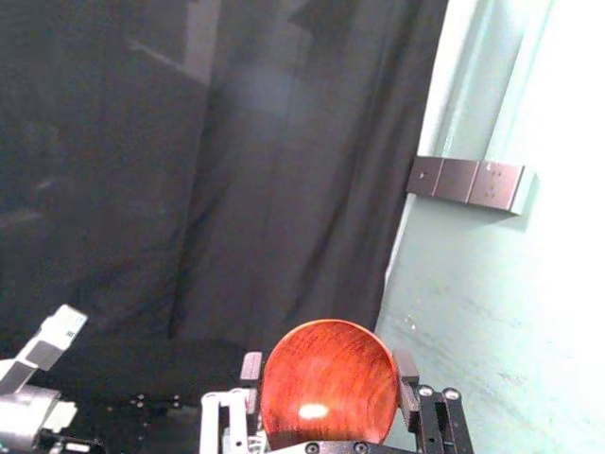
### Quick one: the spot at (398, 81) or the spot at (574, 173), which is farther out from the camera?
The spot at (398, 81)

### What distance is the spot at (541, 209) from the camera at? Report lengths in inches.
25.7 in

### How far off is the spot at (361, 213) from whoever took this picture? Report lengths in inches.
35.7 in

